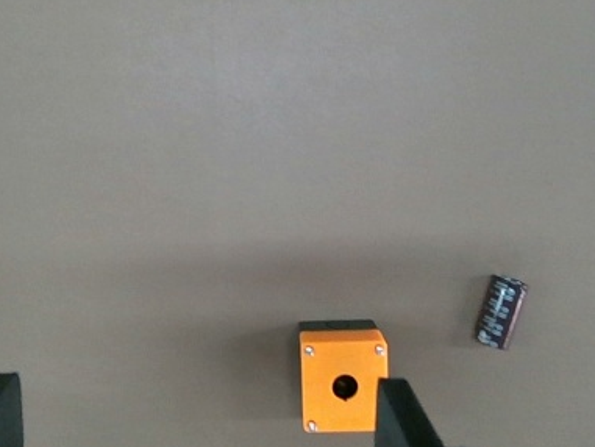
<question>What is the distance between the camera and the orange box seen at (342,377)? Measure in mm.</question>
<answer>539</answer>
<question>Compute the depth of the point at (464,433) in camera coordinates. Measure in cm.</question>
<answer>60.2</answer>
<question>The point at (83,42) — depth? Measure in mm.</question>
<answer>535</answer>
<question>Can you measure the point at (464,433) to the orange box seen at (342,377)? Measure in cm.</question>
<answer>14.9</answer>
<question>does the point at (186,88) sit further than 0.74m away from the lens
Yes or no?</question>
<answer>No</answer>
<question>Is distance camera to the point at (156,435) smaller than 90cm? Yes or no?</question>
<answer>Yes</answer>
